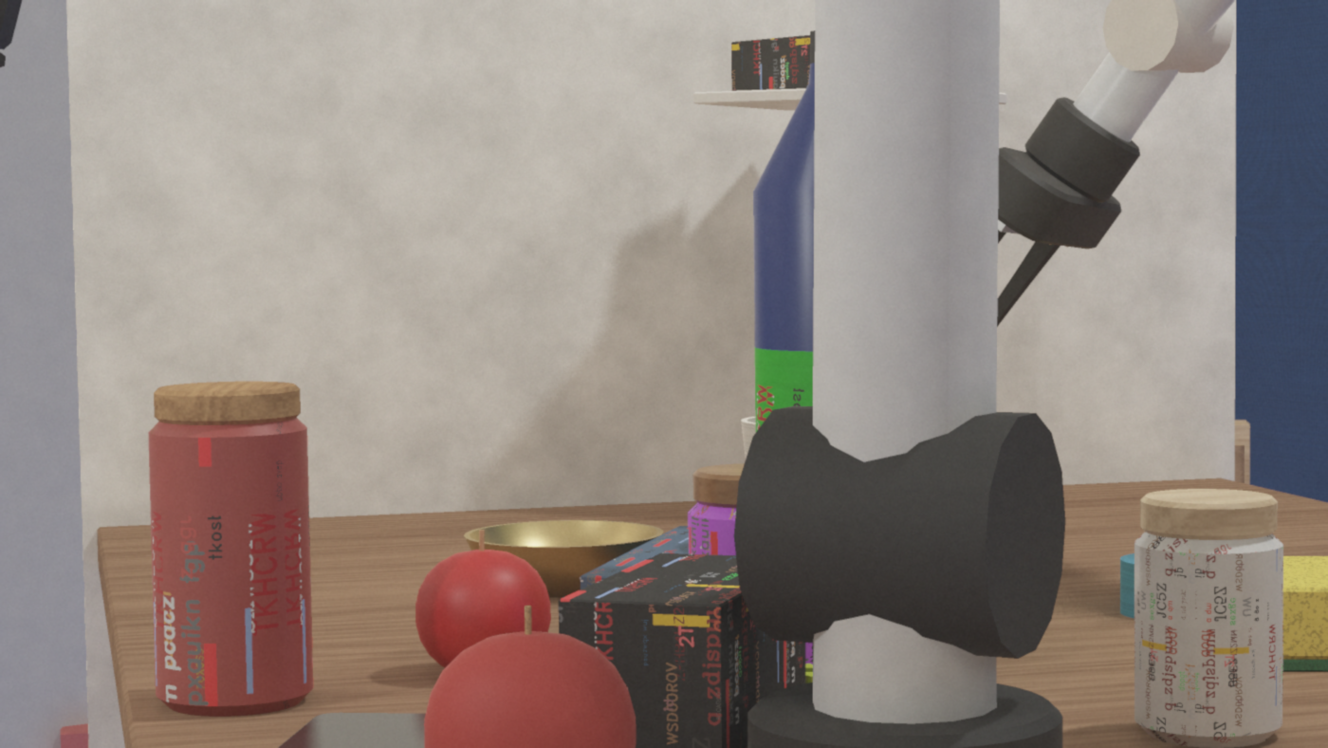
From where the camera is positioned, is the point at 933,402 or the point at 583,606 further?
the point at 583,606

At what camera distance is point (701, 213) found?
187.9 cm

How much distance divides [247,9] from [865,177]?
3.170ft

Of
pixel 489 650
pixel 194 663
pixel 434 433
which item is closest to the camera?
pixel 489 650

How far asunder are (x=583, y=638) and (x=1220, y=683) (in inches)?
10.44

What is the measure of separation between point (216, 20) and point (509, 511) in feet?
1.36

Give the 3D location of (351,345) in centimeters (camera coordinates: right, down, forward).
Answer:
(-22.8, -2.1, 182.2)

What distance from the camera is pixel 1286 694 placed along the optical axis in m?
1.14

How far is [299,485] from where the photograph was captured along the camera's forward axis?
44.55 inches

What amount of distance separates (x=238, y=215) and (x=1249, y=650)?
3.191 feet

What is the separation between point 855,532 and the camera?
91.3cm

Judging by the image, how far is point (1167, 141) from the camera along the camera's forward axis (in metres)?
1.97

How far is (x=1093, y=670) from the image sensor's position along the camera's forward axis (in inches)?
47.32

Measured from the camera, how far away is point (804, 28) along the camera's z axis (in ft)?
6.20

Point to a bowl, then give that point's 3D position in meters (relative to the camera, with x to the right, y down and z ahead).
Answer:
(564,560), at (-0.056, 0.106, 1.413)

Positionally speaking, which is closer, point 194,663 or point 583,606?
point 583,606

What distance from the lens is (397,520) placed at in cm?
179.9

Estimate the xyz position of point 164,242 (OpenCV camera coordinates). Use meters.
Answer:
(-0.358, -0.094, 1.785)
